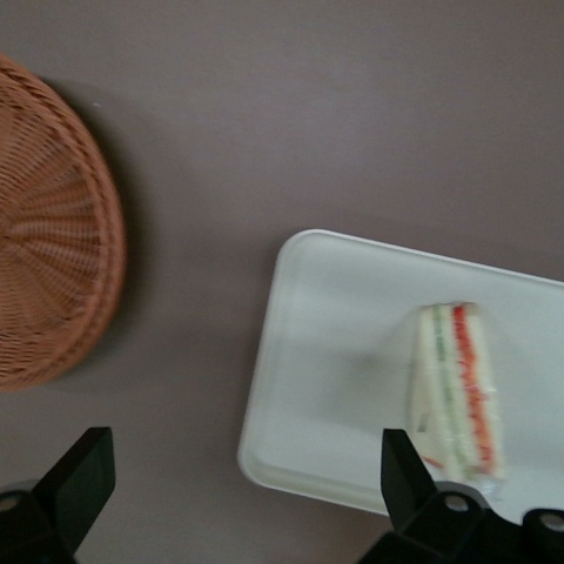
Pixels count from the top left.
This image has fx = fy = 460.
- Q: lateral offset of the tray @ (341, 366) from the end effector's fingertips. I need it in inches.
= right 2.6
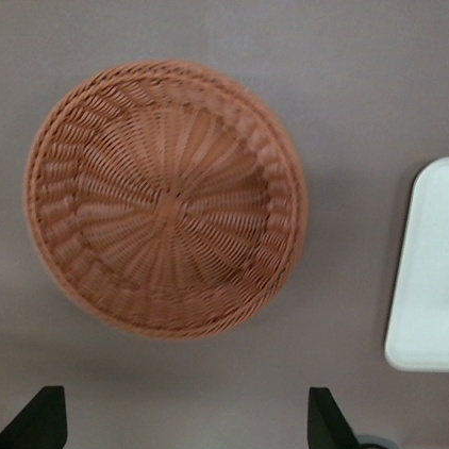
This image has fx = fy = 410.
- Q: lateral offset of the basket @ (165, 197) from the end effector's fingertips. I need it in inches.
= left 1.9
